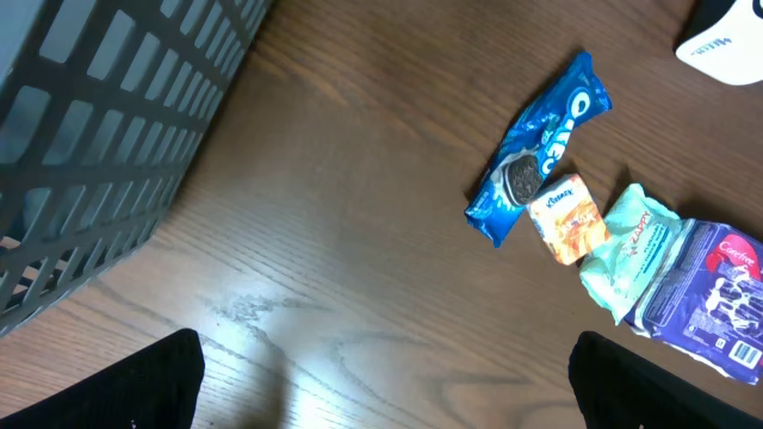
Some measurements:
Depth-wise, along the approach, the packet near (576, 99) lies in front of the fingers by 11.1 in.
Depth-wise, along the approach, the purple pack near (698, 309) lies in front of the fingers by 8.1 in.
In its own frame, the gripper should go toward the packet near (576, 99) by 6.7 in right and 0.5 in up.
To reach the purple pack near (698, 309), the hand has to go right.
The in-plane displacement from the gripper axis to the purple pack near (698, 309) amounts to 11.3 in right and 6.2 in down.
